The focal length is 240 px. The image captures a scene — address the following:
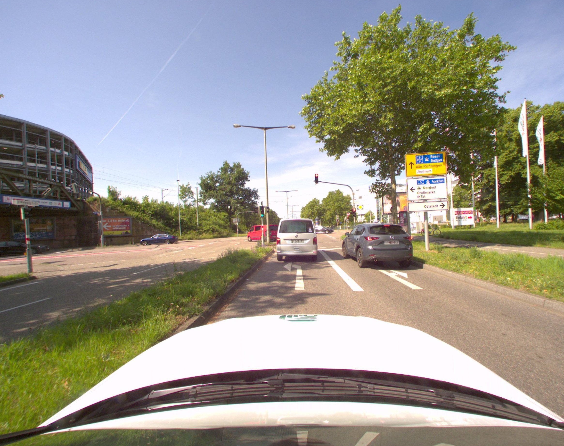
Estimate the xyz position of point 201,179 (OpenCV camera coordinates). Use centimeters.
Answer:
(-2275, -1235, 6857)

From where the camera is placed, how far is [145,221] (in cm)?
3873

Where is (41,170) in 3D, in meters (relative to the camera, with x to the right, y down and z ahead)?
(-59.36, -12.82, 62.11)

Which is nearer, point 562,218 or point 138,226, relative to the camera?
point 562,218

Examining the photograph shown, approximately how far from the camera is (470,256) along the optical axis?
28.7 ft

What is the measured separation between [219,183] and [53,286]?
6566cm

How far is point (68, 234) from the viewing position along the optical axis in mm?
33660

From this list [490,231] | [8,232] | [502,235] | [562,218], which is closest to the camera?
[562,218]

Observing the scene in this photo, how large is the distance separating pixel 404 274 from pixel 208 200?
214ft

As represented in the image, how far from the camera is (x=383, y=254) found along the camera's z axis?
7.79m

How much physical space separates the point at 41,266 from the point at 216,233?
33166 mm

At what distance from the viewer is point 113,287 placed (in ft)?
23.7

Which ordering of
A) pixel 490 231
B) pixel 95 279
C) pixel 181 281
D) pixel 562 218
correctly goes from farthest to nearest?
pixel 490 231
pixel 562 218
pixel 95 279
pixel 181 281

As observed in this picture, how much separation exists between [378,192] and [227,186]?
56527mm

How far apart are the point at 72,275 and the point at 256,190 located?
206 ft

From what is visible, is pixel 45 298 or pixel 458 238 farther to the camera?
pixel 458 238

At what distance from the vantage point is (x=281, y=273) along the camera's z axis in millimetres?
7650

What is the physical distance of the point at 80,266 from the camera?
1413 cm

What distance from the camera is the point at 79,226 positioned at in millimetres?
34240

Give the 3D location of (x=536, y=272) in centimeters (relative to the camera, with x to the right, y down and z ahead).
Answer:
(667, 126, 577)

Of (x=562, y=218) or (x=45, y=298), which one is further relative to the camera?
(x=562, y=218)

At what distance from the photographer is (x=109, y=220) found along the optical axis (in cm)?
3573

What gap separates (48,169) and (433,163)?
84.5 metres
